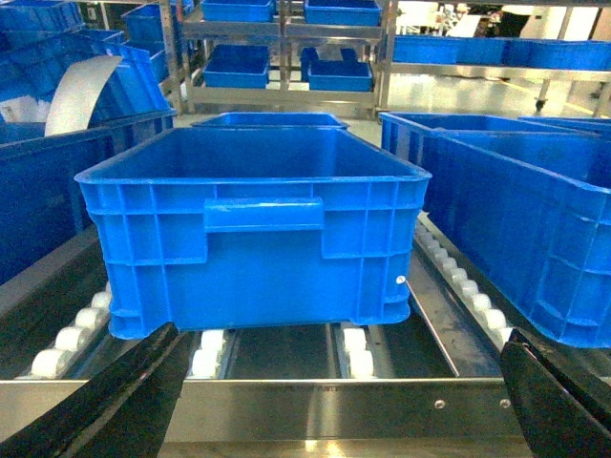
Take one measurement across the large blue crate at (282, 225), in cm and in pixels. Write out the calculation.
True size ~ 28.5 cm
Opposite edges: (100, 236), (415, 218)
Apparent size = sqrt((415 - 100)**2 + (236 - 218)**2) = 316 px
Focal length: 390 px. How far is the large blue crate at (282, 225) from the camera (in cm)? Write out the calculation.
Distance = focal length * true size / apparent size = 390 * 28.5 / 316 = 35.2 cm
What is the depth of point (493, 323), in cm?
43.0
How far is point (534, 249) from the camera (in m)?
0.411
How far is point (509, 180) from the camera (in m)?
0.461
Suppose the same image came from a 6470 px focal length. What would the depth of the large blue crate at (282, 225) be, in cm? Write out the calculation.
Distance = focal length * true size / apparent size = 6470 * 28.5 / 316 = 583.5 cm
